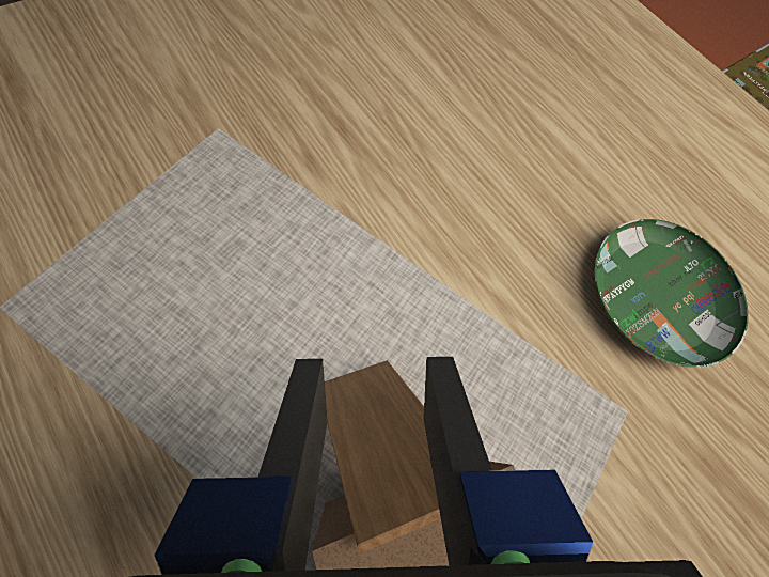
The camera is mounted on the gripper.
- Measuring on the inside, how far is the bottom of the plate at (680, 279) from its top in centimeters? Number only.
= 1.5
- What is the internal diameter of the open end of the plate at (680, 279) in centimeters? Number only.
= 14.3
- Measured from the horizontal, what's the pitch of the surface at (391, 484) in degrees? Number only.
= 59
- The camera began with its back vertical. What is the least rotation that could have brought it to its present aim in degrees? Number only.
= 68
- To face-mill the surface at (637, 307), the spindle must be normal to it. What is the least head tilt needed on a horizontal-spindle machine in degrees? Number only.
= 90
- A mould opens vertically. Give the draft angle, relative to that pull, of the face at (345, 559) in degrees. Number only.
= 90
